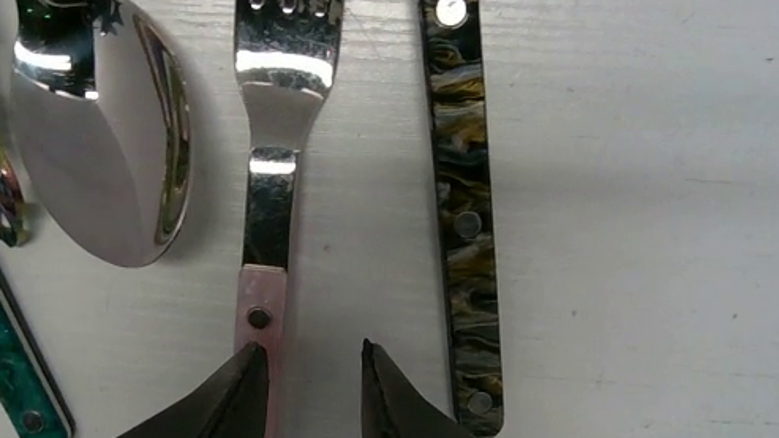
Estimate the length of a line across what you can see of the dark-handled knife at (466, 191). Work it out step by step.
True span ~ 1.2 cm
Edges: (437, 194), (491, 189)
Span in pixels = sqrt((491 - 437)**2 + (194 - 189)**2) = 54 px
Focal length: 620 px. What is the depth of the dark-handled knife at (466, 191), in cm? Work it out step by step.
Depth = focal length * true span / span in pixels = 620 * 1.2 / 54 = 13.8 cm
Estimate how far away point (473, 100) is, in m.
0.134
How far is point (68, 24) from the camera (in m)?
0.127
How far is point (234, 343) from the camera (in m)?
0.158
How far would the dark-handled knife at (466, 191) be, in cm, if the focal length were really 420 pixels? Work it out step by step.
Depth = focal length * true span / span in pixels = 420 * 1.2 / 54 = 9.3 cm
